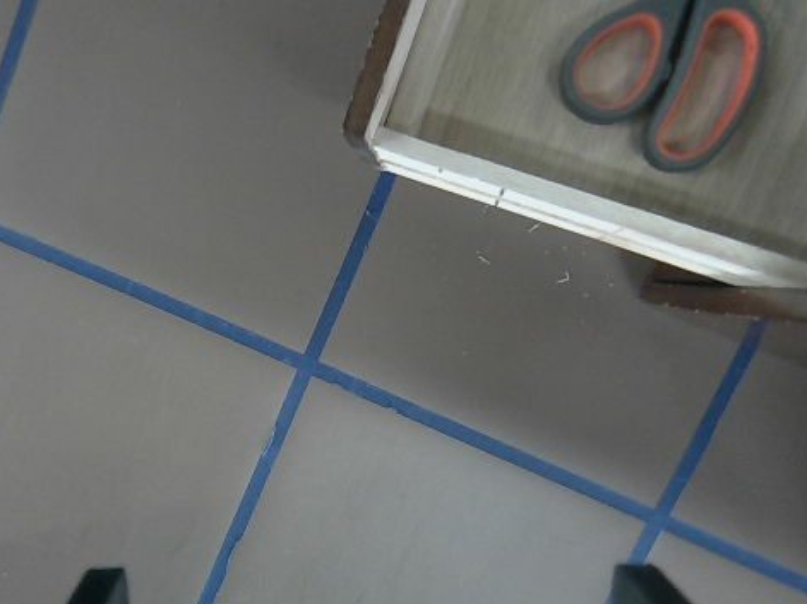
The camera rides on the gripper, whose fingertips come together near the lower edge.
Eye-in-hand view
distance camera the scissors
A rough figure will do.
0.32 m.
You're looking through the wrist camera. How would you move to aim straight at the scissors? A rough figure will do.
0.13 m right, 0.14 m up.
